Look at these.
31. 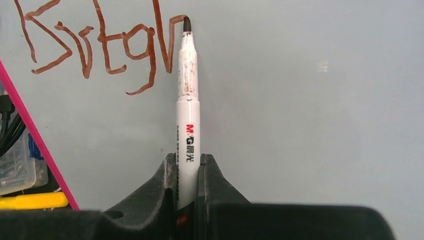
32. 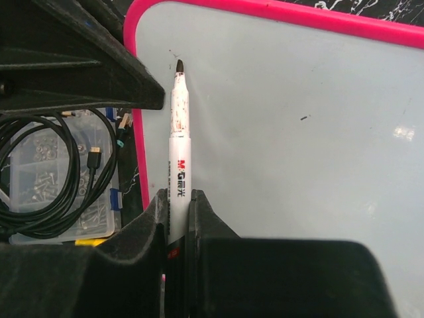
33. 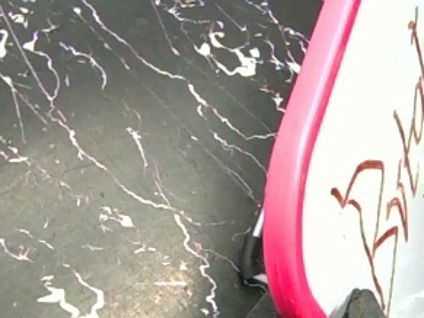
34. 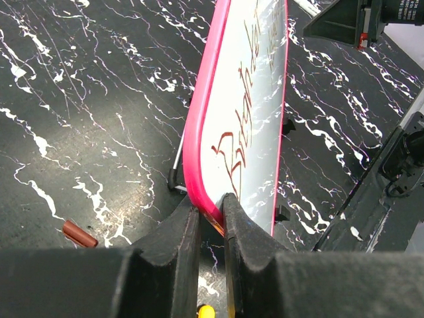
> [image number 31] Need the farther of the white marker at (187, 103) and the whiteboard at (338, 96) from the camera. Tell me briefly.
The whiteboard, I'd say.
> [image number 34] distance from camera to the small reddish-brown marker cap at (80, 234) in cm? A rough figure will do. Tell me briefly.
31cm or so.
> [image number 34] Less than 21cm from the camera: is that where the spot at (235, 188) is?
yep
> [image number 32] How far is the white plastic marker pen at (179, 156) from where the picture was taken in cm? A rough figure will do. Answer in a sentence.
Its depth is about 12cm.
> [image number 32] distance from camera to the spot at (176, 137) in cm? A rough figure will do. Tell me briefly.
About 12cm.
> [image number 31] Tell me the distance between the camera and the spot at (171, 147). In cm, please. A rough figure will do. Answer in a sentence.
The camera is 18cm from the spot at (171, 147).
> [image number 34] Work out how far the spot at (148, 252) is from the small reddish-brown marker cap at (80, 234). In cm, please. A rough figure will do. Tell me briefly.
About 28cm, straight-line.
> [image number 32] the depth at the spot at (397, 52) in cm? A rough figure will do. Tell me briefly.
Maybe 10cm.
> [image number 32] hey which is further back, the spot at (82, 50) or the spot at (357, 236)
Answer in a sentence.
The farther one is the spot at (357, 236).
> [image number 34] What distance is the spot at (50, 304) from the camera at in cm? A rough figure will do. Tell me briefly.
Around 3cm.
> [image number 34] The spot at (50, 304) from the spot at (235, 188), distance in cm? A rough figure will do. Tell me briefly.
14cm
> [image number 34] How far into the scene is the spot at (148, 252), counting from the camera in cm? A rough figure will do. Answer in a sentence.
The depth is 7cm.
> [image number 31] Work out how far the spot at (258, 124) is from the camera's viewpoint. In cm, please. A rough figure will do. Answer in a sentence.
I'd say 17cm.
